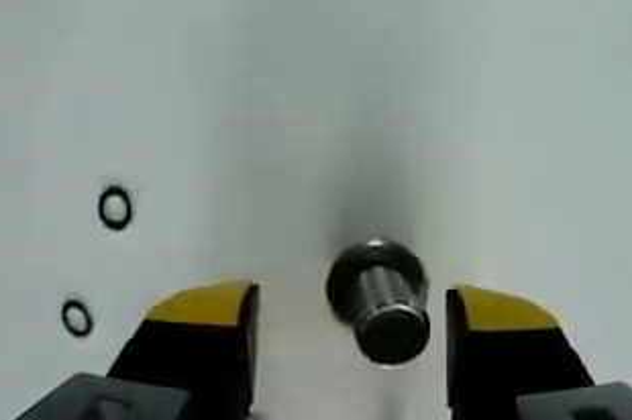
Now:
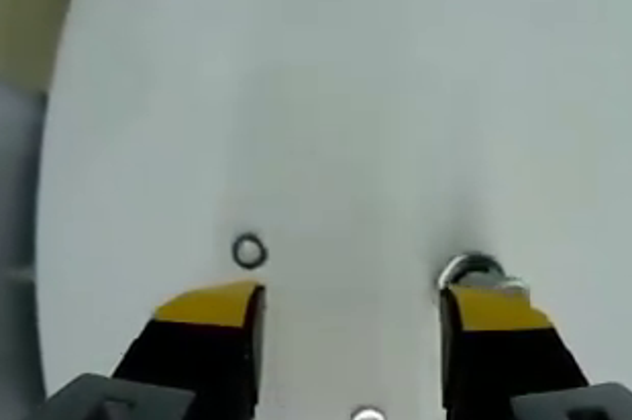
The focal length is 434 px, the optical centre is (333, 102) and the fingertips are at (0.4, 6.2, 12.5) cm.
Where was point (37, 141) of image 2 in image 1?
out of view
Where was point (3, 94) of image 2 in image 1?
out of view
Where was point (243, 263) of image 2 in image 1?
[108, 220]
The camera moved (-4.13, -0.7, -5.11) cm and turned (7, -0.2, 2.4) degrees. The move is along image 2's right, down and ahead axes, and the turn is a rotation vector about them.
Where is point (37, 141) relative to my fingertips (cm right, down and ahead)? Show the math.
Match in image 1: out of view, so can't triangulate
Estimated depth ≈ 24.0 cm
Right of the camera ≈ -19.7 cm
Down from the camera ≈ 2.6 cm
From the fingertips = (right, down, depth) - fingertips = (-19.7, 2.6, 24.0) - (0.4, 6.2, 12.5) = (-20.1, -3.6, 11.5) cm
Is that point where the fingertips would close? no
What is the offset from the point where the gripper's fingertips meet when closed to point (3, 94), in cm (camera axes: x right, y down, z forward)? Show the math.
Match in image 1: out of view, so can't triangulate
Estimated depth ≈ 22.5 cm
Right of the camera ≈ -21.8 cm
Down from the camera ≈ -0.5 cm
From the fingertips = (right, down, depth) - fingertips = (-21.8, -0.5, 22.5) - (0.4, 6.2, 12.5) = (-22.2, -6.7, 10.0) cm
Is that point where the fingertips would close? no
